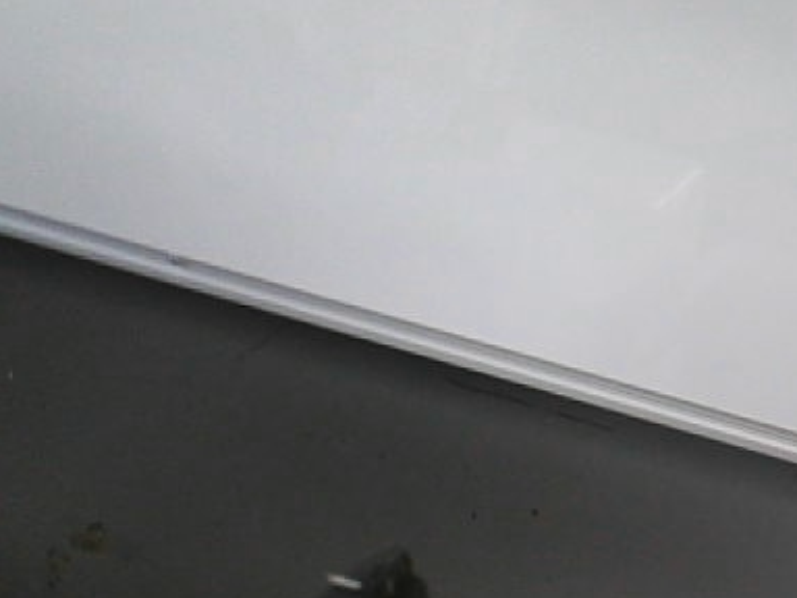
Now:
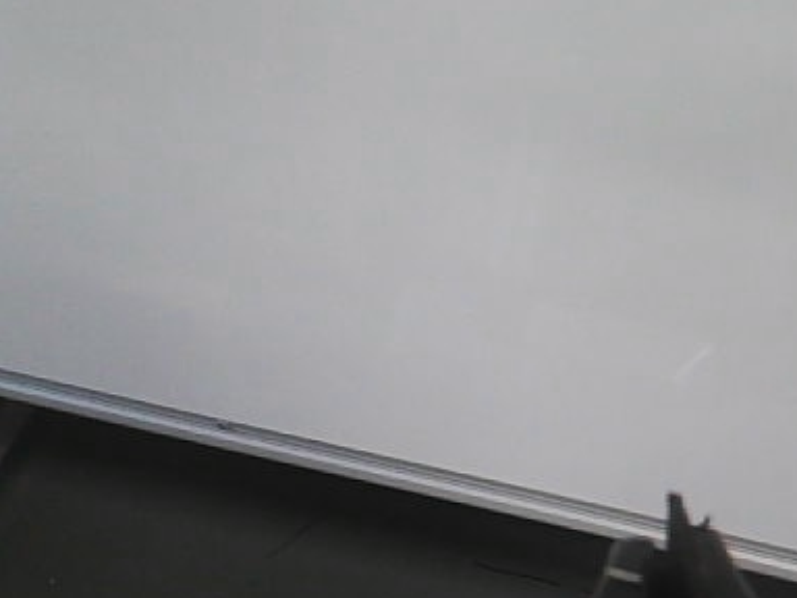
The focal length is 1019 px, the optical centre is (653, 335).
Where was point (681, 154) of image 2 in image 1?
out of view
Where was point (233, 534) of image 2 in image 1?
[198, 338]
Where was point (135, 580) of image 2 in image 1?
[98, 379]
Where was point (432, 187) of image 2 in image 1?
[404, 12]
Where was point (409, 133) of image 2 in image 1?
out of view
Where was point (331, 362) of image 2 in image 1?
[289, 202]
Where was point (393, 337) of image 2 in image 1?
[359, 180]
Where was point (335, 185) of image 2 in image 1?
[290, 2]
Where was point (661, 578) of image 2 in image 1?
on the gripper
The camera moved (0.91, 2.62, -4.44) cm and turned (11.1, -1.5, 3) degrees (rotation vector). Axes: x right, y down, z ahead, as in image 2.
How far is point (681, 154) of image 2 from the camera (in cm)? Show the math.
Match in image 1: out of view, so can't triangulate
Depth by eye ≈ 43.5 cm
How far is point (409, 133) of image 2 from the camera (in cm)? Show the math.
Match in image 1: out of view, so can't triangulate
Depth by eye ≈ 45.7 cm
